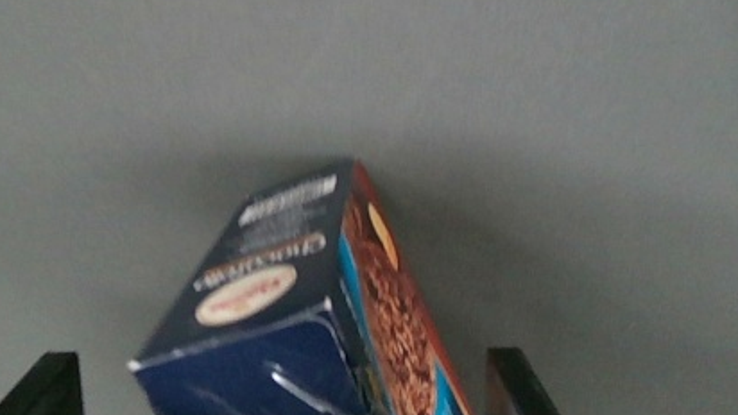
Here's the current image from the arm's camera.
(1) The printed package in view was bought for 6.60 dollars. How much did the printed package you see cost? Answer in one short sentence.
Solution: The package cost 6.60 dollars.
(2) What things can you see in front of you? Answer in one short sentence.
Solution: I can see a dark blue printed box on a plain surface, with the tips of my gripper at the bottom edge.
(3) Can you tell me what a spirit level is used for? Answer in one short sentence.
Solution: A spirit level is used to check whether a surface is perfectly horizontal or vertical.
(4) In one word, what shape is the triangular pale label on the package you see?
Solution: Oval
(5) what depth is the cookie box @ 308,380 at
[cm]
Solution: around 12.2 cm
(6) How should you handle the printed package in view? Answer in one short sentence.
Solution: Grip it gently by its opposite sides so the cardboard isn't crushed.
(7) Which way, and how far, should the hand shift sideways to be centered on the cookie box @ 308,380? [cm]
Solution: 0.8 cm right
